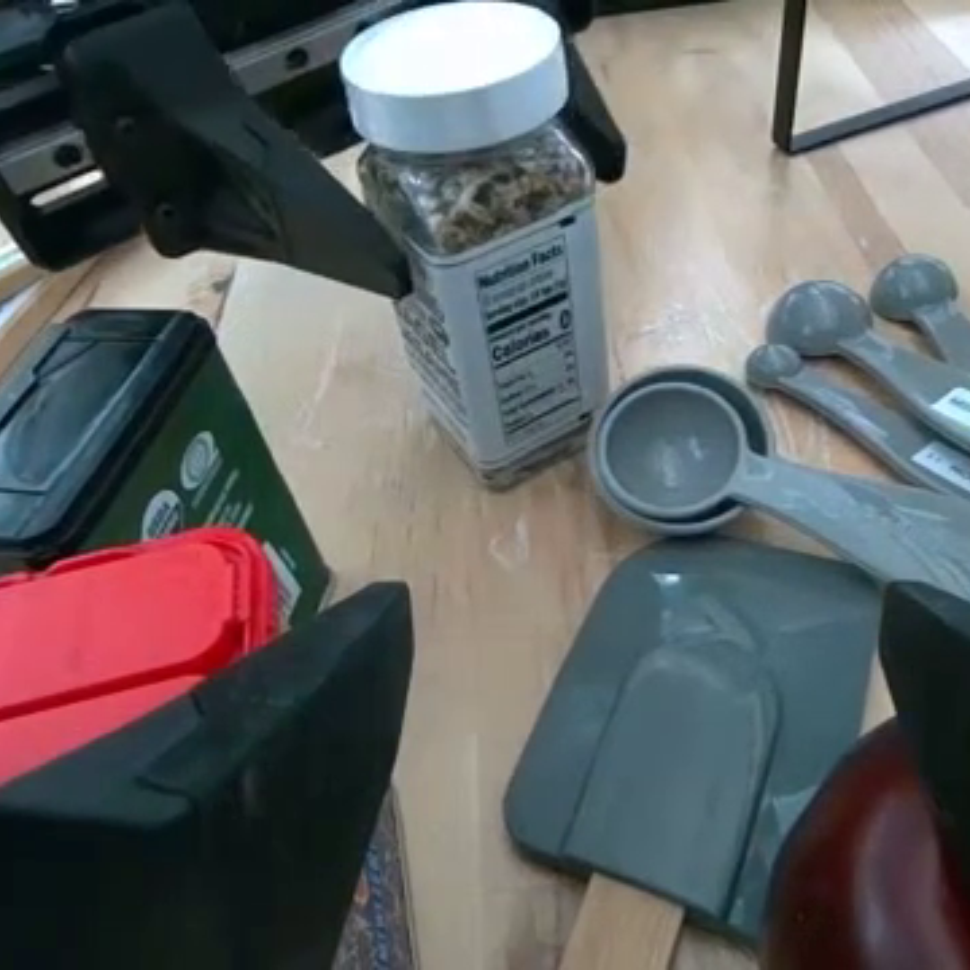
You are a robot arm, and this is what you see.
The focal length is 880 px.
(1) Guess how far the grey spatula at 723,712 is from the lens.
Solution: 17.8 cm
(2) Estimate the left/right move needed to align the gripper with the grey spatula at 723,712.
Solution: 2.0 cm right
